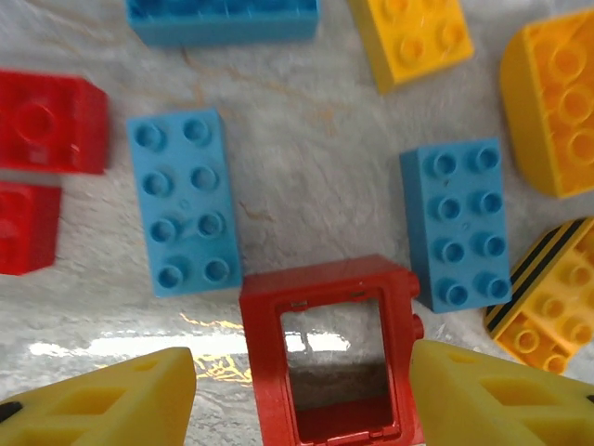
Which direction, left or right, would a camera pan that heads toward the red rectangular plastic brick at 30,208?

left

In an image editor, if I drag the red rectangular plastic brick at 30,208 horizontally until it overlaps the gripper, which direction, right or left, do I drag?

right

